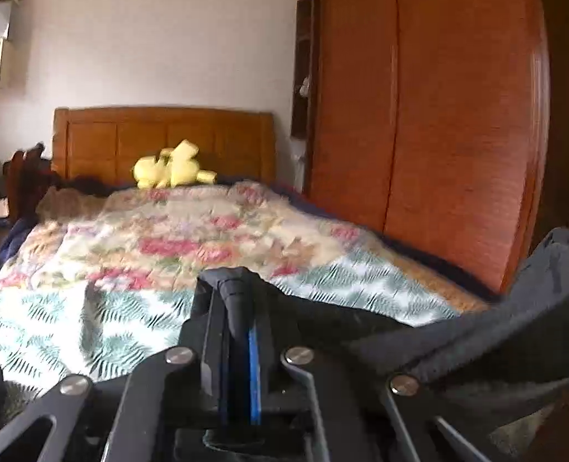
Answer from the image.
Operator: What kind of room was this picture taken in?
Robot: It was taken in a bedroom.
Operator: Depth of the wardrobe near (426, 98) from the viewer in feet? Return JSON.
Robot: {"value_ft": 3.9}
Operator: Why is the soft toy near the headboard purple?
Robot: The soft toy isn't purple; it is yellow.
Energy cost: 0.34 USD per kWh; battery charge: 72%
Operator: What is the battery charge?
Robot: 72%
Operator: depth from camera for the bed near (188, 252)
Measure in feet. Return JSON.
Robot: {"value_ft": 3.9}
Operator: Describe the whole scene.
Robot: A bed with floral and green-and-white patterned covers stands against a pale wall, with a yellow plush toy by its wooden headboard. A tall reddish-brown wardrobe is on the right. In front, dark fabric is draped around the dark gripper arms.
